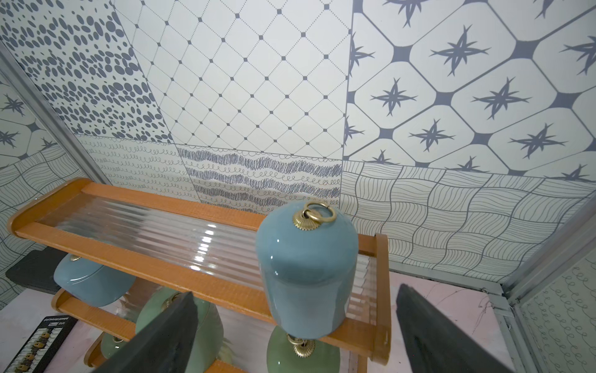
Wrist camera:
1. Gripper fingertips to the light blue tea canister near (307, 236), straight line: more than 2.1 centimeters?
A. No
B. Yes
B.
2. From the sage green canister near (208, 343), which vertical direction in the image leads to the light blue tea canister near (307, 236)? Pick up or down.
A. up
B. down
A.
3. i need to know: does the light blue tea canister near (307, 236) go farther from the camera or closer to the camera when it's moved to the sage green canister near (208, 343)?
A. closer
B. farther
B.
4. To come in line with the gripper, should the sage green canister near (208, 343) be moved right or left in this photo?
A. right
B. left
A.
